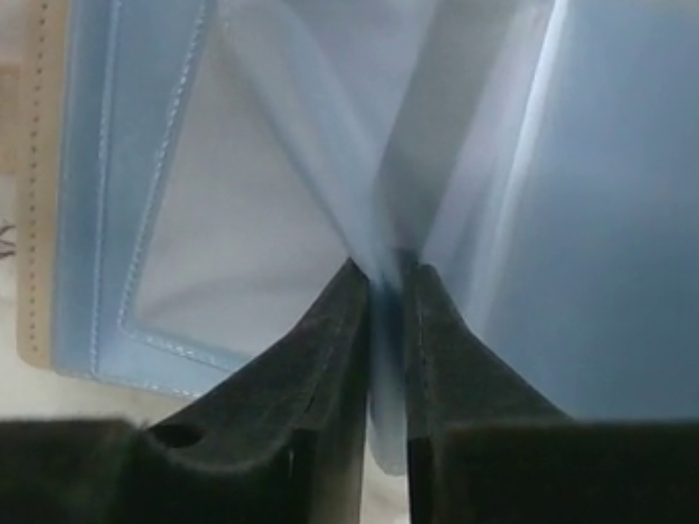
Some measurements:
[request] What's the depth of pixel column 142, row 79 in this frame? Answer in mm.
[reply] 151
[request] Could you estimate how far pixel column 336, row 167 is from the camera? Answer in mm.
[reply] 151
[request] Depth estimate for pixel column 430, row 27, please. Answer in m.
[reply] 0.139
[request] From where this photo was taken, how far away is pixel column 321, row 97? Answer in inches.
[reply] 5.8
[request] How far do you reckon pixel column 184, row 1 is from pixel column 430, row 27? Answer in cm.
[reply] 4.5
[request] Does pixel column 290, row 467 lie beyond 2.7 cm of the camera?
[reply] Yes
